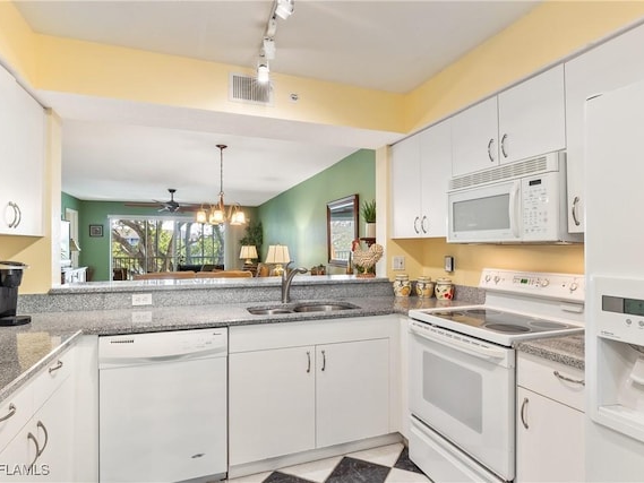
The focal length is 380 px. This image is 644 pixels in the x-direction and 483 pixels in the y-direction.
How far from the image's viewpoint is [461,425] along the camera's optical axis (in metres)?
1.75

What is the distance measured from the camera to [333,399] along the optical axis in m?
2.22

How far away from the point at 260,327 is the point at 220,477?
0.81 meters

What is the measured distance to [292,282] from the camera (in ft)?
8.92

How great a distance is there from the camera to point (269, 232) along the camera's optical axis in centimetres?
873

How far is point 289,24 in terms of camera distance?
187 cm

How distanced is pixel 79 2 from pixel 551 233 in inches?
90.0

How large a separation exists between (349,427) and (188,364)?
101cm

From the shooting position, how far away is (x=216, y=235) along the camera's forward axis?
1011cm

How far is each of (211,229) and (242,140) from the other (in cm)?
639

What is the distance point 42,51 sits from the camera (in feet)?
6.44

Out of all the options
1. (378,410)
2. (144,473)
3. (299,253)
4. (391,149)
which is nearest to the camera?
(144,473)

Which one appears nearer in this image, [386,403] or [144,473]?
[144,473]

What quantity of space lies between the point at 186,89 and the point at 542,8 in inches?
72.4

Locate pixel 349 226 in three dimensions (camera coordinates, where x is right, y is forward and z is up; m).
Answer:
(0.33, 4.52, 0.17)

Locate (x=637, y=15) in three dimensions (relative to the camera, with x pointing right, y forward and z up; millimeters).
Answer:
(1141, 1347, 818)

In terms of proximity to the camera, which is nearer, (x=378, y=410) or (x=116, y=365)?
(x=116, y=365)

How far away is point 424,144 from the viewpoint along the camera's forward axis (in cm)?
255

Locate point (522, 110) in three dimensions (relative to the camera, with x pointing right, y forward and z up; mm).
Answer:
(983, 1844, 643)

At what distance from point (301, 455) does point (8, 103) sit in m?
2.29

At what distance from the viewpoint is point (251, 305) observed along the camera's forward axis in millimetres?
2491

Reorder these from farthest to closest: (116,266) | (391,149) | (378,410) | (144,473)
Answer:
1. (116,266)
2. (391,149)
3. (378,410)
4. (144,473)

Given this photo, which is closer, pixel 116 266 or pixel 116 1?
pixel 116 1
